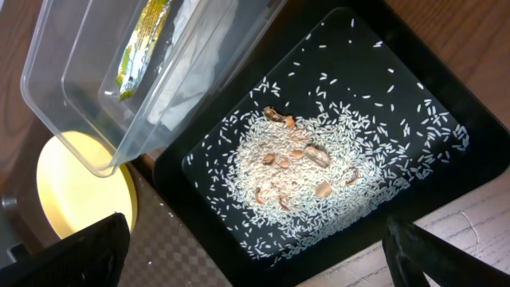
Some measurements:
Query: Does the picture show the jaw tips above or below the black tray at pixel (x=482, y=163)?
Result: below
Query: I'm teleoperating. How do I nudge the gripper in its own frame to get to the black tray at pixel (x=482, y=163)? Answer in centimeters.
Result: 17.8 to the right / 2.6 down / 10.4 forward
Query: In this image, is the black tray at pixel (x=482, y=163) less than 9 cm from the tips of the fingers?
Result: nope
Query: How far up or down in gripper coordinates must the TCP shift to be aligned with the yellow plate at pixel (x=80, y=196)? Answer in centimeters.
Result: 16.0 down
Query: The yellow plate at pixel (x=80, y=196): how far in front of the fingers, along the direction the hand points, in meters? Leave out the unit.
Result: 0.239
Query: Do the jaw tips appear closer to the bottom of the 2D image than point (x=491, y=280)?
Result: nope
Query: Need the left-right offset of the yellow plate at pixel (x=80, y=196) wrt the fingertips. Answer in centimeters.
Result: 25.6 to the left
